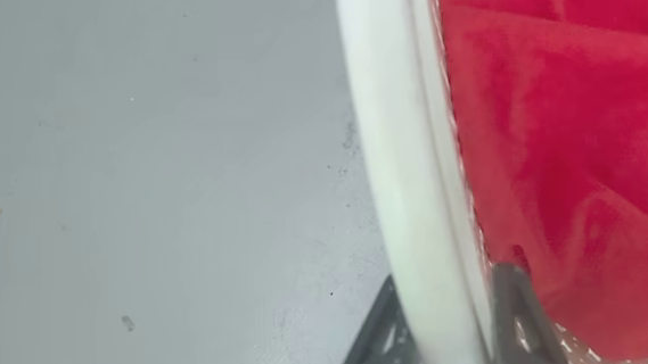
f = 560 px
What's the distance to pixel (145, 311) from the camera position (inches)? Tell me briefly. From the lens, pixel (145, 311) is about 12.8 in away.
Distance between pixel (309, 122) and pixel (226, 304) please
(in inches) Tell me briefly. The 3D distance between pixel (309, 122) and pixel (226, 304) comes to 4.2 in.
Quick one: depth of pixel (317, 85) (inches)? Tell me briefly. Along the camera's viewing axis, pixel (317, 85) is 11.6 in out.
